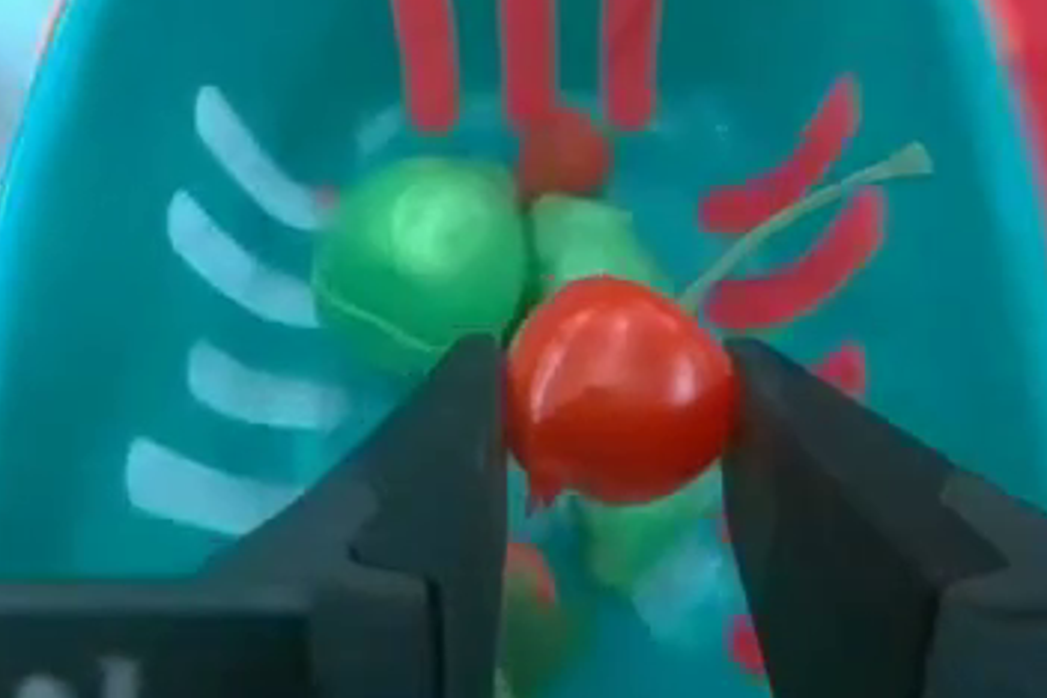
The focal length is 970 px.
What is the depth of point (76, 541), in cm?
16.6
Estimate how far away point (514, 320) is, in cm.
22.6
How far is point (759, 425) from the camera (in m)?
0.089
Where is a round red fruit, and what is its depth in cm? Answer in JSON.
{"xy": [618, 392], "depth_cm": 9.8}
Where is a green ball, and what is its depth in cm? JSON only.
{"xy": [422, 261], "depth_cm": 20.9}
